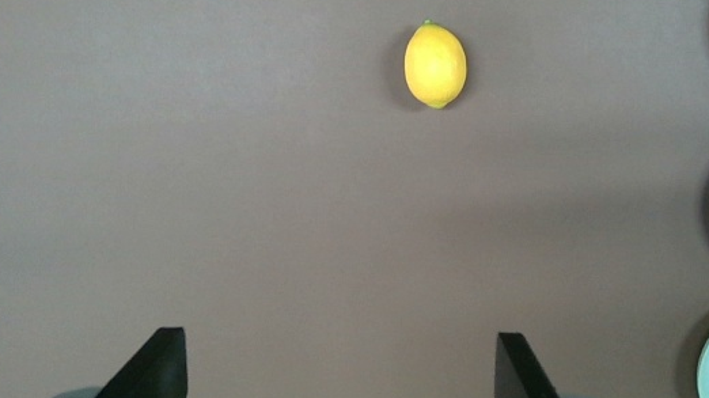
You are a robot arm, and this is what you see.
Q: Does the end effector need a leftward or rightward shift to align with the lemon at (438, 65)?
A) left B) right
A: B)
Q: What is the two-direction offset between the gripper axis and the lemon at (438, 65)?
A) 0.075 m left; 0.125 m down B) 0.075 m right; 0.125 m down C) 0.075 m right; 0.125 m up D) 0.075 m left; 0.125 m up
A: C)
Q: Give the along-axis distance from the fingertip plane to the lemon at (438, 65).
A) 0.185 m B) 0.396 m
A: B)
